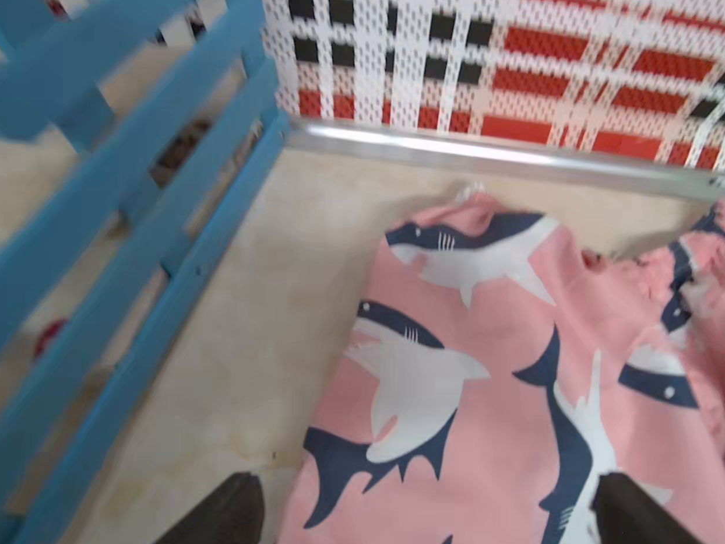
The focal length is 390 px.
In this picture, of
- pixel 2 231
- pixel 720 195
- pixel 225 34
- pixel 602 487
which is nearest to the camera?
pixel 602 487

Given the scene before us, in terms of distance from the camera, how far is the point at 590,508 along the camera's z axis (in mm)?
190

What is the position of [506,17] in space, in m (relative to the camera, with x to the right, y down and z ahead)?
(0.114, -0.188, 0.296)

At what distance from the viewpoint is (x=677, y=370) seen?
0.17m

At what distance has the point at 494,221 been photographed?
0.23 metres

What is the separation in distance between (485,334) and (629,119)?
0.28m

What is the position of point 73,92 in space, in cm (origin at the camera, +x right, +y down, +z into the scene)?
(-9.9, -5.9, 15.5)

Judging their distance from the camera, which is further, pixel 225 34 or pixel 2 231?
pixel 225 34

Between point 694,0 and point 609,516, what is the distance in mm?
359

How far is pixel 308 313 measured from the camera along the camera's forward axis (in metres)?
0.26

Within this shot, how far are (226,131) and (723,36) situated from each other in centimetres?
38.2

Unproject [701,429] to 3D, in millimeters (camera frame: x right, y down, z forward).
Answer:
(162, 71, 164)

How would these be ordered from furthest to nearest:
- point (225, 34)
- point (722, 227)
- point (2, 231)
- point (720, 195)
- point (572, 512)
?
point (720, 195) > point (722, 227) > point (225, 34) > point (572, 512) > point (2, 231)

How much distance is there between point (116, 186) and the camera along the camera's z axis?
18.1 cm

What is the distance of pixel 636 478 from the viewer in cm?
17.9

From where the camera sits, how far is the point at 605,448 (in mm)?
186

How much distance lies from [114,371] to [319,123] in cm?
24.7

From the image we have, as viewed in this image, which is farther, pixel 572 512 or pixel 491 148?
pixel 491 148

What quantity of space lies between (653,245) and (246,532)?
0.35 metres

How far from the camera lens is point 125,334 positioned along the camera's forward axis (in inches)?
8.44

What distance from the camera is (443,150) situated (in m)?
0.35

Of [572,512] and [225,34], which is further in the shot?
[225,34]

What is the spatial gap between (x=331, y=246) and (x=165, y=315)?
4.25 inches
